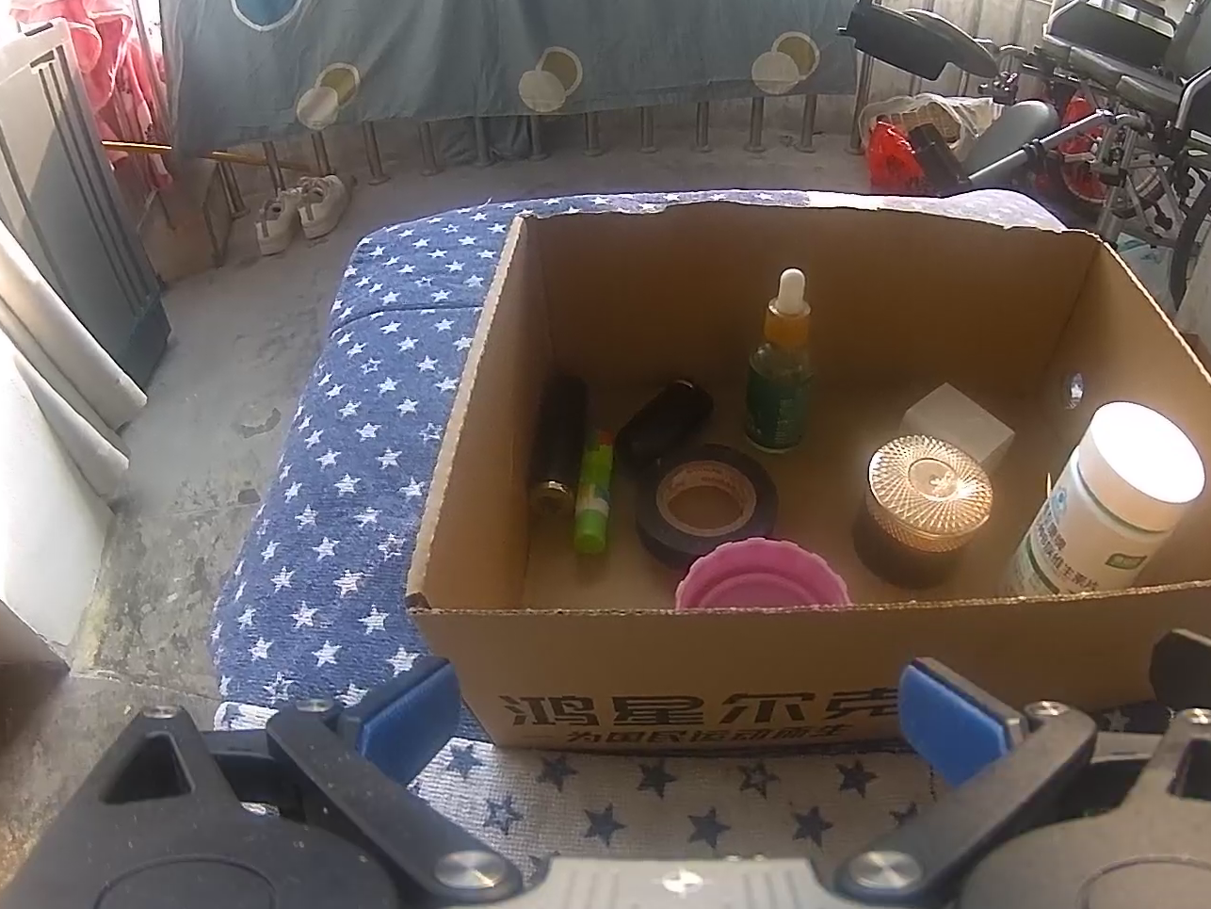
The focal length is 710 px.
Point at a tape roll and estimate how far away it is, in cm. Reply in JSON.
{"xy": [706, 503], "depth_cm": 34.2}
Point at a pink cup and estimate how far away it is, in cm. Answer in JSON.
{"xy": [758, 579], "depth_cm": 29.8}
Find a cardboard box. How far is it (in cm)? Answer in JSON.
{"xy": [862, 650], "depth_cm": 20.5}
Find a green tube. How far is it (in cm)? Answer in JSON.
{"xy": [595, 494], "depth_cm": 33.4}
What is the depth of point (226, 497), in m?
0.999
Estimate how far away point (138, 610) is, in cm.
85.2
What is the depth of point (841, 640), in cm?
20.0
